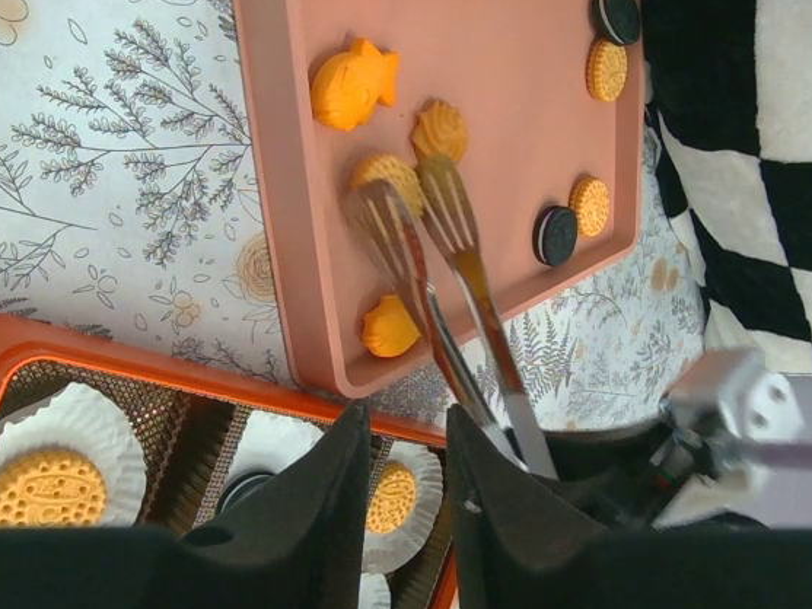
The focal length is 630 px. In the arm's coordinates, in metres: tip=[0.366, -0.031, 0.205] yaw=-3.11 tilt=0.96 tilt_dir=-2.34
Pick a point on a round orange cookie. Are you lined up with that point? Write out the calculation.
Round orange cookie: pixel (44, 491)
Where the gripper would land if lowered straight down: (100, 292)
Gap right in the picture ≈ -0.038 m
Gap up in the picture ≈ -0.081 m
Picture right, in the arm's axes = (cos(yaw), sin(yaw)) = (cos(-3.11), sin(-3.11)) = (-1.000, -0.032)
Picture up, in the arm's axes = (-sin(yaw), cos(yaw)) = (0.032, -1.000)
Move = gap right × picture right + gap up × picture up = -0.038 × (-1.000, -0.032) + (-0.081) × (0.032, -1.000) = (0.035, 0.082) m
Goal = tip + move = (0.366, -0.031) + (0.035, 0.082) = (0.401, 0.051) m
Length of the move = √(0.035² + 0.082²) = 0.089 m
Lined up (within 0.02 m)? 0.089 ≥ 0.02, so no
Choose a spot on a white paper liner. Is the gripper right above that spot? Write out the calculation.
White paper liner: pixel (73, 421)
Where the gripper would land if lowered straight down: (100, 292)
Gap right in the picture ≈ -0.021 m
Gap up in the picture ≈ -0.054 m
Picture right, in the arm's axes = (cos(yaw), sin(yaw)) = (cos(-3.11), sin(-3.11)) = (-1.000, -0.032)
Picture up, in the arm's axes = (-sin(yaw), cos(yaw)) = (0.032, -1.000)
Move = gap right × picture right + gap up × picture up = -0.021 × (-1.000, -0.032) + (-0.054) × (0.032, -1.000) = (0.019, 0.055) m
Goal = tip + move = (0.366, -0.031) + (0.019, 0.055) = (0.385, 0.024) m
Length of the move = √(0.019² + 0.055²) = 0.058 m
Lined up (within 0.02 m)? 0.058 ≥ 0.02, so no
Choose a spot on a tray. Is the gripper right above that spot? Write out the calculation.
Tray: pixel (490, 38)
Where the gripper would land if lowered straight down: (100, 292)
Gap right in the picture ≈ 0.243 m
Gap up in the picture ≈ 0.133 m
Picture right, in the arm's axes = (cos(yaw), sin(yaw)) = (cos(-3.11), sin(-3.11)) = (-1.000, -0.032)
Picture up, in the arm's axes = (-sin(yaw), cos(yaw)) = (0.032, -1.000)
Move = gap right × picture right + gap up × picture up = 0.243 × (-1.000, -0.032) + 0.133 × (0.032, -1.000) = (-0.239, -0.141) m
Goal = tip + move = (0.366, -0.031) + (-0.239, -0.141) = (0.127, -0.172) m
Length of the move = √((-0.239)² + (-0.141)²) = 0.277 m
Lined up (within 0.02 m)? 0.277 ≥ 0.02, so no
